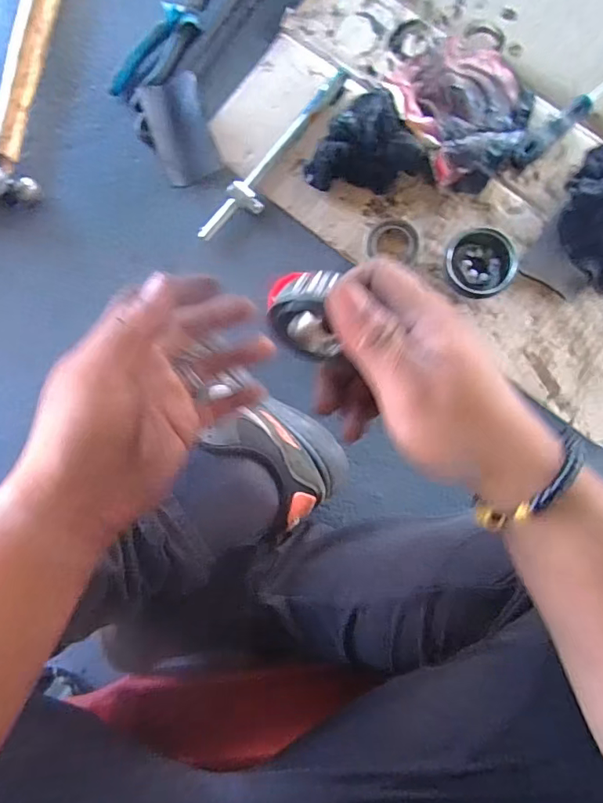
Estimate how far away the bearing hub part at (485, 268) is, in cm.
51.6
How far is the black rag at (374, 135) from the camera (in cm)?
52.7
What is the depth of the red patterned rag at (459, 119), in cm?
52.5
